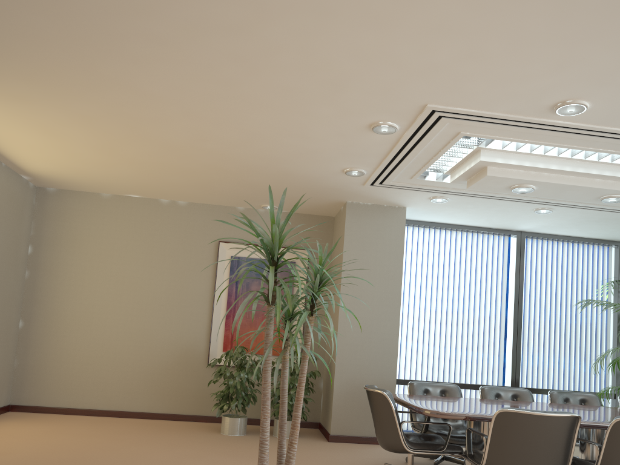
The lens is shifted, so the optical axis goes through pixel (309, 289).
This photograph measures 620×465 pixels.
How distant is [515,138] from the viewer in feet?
14.7

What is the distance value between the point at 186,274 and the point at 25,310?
2173 millimetres

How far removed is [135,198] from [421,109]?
4738 millimetres

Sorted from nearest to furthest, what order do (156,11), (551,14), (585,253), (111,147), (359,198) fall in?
1. (551,14)
2. (156,11)
3. (111,147)
4. (359,198)
5. (585,253)

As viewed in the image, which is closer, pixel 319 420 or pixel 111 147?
pixel 111 147

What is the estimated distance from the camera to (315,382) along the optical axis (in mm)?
7558

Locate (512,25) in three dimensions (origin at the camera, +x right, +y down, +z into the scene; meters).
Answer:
(1.11, -1.45, 2.94)

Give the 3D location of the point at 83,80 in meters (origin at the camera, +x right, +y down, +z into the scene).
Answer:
(-1.70, -1.56, 4.00)

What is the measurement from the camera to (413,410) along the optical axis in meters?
4.58

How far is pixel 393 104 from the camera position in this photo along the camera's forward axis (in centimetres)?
401

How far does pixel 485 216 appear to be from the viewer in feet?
23.4

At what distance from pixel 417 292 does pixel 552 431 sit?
396 centimetres

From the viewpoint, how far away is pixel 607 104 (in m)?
3.76

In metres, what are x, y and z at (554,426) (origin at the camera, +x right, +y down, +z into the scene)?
(1.76, 0.98, 3.83)

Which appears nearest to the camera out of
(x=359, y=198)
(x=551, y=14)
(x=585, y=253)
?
(x=551, y=14)

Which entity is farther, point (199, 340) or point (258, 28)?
point (199, 340)

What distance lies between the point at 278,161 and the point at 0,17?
277 centimetres

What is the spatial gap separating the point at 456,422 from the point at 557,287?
129 inches

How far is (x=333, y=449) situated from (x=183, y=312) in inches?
112

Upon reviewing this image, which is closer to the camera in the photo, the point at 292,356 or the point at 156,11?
the point at 292,356

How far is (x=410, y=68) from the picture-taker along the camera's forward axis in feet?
11.4

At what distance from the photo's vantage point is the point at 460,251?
7848mm

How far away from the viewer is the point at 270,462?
5.31 m
